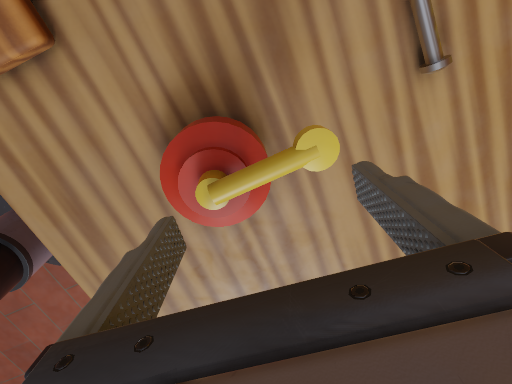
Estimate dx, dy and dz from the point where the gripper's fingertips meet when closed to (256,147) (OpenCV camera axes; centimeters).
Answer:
(-0.5, -5.2, 10.1)

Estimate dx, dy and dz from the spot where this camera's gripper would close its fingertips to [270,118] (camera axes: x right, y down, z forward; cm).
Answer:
(1.0, -8.9, 13.8)

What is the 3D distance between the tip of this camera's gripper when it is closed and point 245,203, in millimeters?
117

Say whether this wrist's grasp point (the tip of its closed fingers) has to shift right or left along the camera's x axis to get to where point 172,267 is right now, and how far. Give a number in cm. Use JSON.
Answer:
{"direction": "left", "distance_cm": 5.1}

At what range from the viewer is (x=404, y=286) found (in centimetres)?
6.2

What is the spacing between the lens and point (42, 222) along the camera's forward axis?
0.355m

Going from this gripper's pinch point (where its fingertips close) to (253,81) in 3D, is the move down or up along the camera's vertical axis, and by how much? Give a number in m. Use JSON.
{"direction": "up", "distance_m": 0.123}

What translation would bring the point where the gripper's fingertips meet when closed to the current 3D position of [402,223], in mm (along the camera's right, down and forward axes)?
(51, 2, -70)

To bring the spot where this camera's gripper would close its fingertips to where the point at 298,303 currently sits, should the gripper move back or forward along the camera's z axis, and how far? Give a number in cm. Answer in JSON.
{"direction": "back", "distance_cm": 11.8}

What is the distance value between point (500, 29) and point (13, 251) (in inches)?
36.80

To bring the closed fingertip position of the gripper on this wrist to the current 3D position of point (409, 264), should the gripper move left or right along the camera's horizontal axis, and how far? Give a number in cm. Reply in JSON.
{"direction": "right", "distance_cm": 2.9}

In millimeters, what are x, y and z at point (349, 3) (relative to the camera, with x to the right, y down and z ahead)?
(89, -179, 287)

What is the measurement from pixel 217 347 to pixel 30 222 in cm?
39.0

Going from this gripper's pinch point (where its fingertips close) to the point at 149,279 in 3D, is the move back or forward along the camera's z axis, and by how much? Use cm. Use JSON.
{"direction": "back", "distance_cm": 4.7}

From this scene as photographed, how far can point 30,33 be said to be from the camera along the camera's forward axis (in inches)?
10.19

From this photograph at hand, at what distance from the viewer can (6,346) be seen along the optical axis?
58.36 inches

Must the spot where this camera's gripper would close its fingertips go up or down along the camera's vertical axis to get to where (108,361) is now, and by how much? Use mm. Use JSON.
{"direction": "down", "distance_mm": 28}

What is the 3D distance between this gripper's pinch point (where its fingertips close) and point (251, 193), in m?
0.113

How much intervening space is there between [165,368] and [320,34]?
0.313 metres

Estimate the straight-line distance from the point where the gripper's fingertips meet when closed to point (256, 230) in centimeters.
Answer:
19.3
